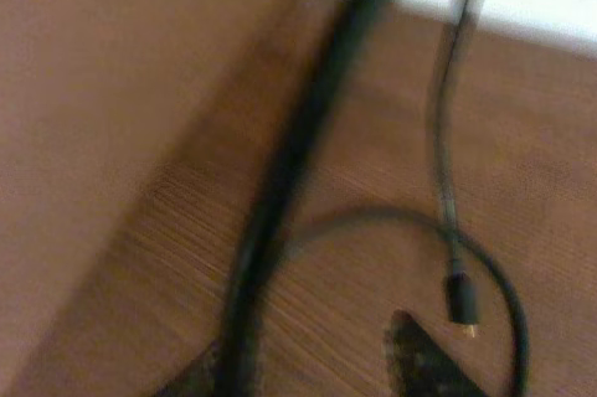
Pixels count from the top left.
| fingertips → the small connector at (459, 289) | 6.0 in |
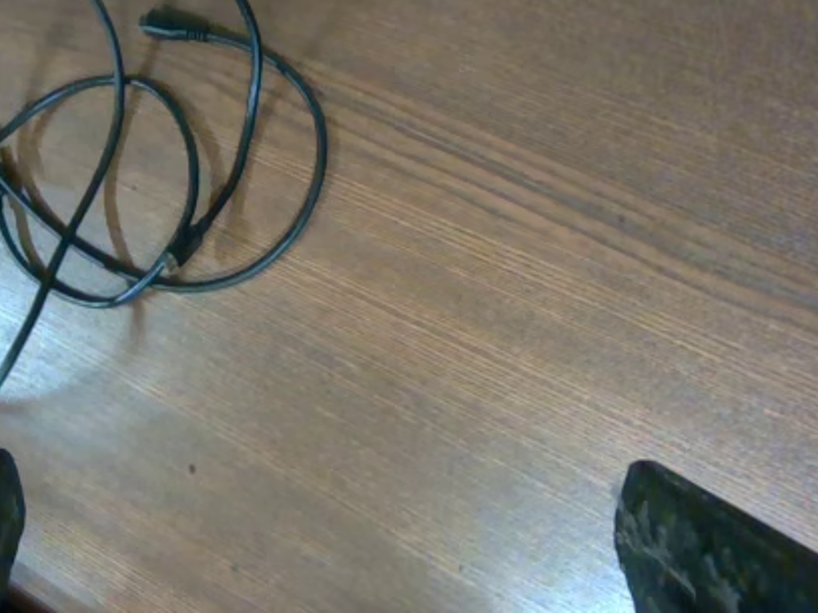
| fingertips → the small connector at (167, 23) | 13.6 in |
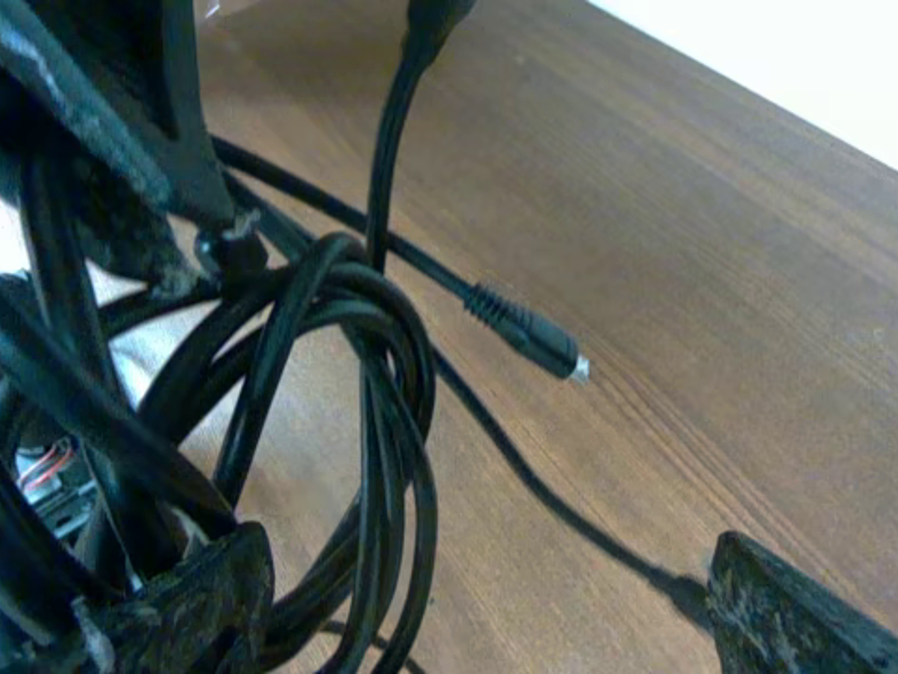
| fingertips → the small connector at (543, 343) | 4.0 in |
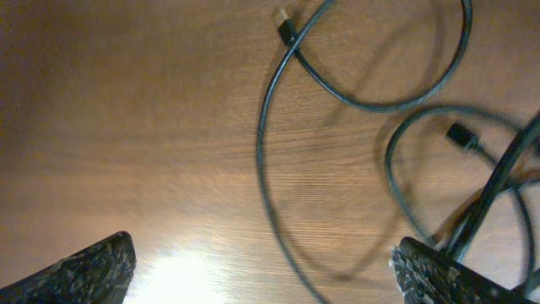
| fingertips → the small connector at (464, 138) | 7.9 in |
